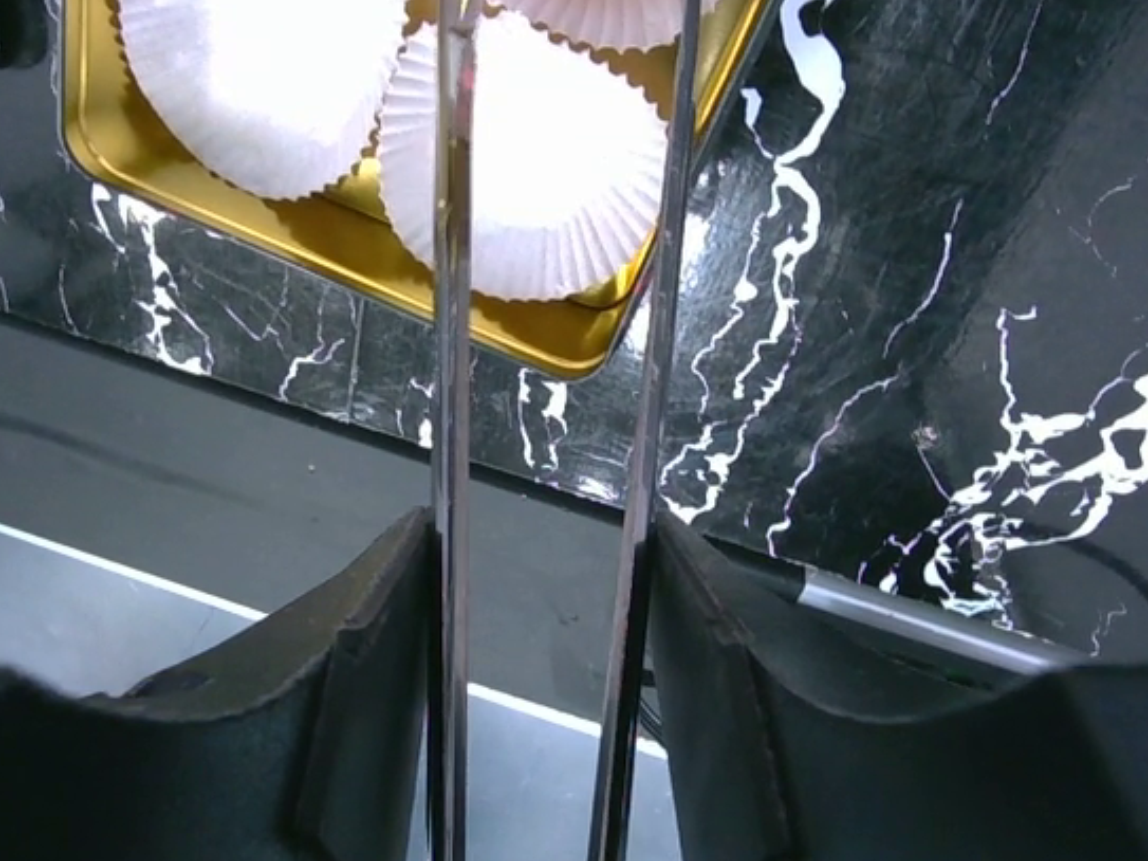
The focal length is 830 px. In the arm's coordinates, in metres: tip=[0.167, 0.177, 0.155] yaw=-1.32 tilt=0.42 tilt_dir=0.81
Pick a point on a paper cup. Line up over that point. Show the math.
Paper cup: pixel (261, 9)
Going straight down, the gripper lands at: (627, 306)
Error right in the image ≈ -0.107 m
Error up in the image ≈ 0.078 m
Image right, in the arm's axes = (cos(yaw), sin(yaw)) = (cos(-1.32), sin(-1.32)) = (0.248, -0.969)
Image up, in the arm's axes = (-sin(yaw), cos(yaw)) = (0.969, 0.248)
Move = error right × image right + error up × image up = -0.107 × (0.248, -0.969) + 0.078 × (0.969, 0.248) = (0.049, 0.123) m
Target = tip + move = (0.167, 0.177) + (0.049, 0.123) = (0.216, 0.300) m
Distance to move = √(0.049² + 0.123²) = 0.132 m
Already lined up (within 0.02 m)? 0.132 ≥ 0.02, so no
